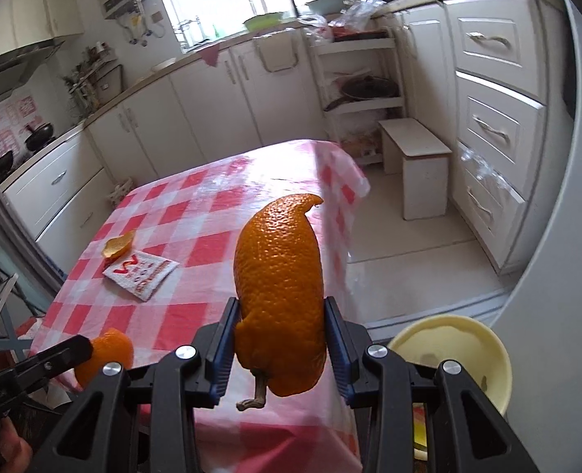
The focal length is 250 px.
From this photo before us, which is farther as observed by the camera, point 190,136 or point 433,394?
point 190,136

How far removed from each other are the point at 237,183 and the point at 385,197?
738 mm

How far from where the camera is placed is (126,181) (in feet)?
4.712

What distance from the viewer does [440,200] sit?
0.781m

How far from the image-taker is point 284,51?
0.911 meters

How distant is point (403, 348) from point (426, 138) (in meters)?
0.732

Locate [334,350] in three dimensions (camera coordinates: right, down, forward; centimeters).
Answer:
(1.7, 4.4, 9.0)

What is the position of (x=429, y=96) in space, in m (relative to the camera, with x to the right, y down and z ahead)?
(0.503, -0.505, 0.707)

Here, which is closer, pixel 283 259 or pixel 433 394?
pixel 433 394

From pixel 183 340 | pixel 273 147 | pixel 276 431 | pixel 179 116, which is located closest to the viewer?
pixel 276 431

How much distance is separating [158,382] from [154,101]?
5.043 ft

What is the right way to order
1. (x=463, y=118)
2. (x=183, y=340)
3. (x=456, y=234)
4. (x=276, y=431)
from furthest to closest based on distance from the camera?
(x=456, y=234) → (x=463, y=118) → (x=183, y=340) → (x=276, y=431)

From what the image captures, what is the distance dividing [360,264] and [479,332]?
1.609ft

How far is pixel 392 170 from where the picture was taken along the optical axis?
3.502ft

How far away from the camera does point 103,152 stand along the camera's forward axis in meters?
1.301

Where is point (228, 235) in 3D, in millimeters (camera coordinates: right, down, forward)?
(-79, -2, 314)

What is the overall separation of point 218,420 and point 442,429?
0.494 feet

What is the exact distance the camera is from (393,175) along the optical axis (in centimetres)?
107.3

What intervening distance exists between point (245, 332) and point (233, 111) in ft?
4.444

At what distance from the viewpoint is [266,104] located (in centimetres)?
118.2

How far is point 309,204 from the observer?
0.152 metres

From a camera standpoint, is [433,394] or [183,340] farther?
[183,340]

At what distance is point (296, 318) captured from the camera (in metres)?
0.096
